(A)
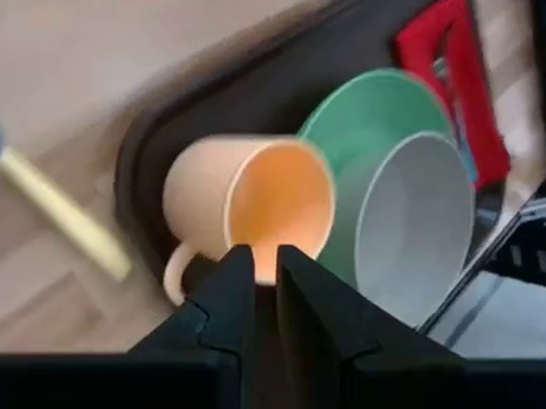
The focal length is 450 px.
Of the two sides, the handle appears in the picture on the left.
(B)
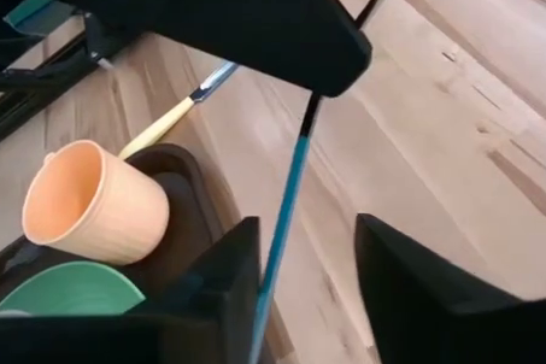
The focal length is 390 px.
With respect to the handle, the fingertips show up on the right side of the frame.
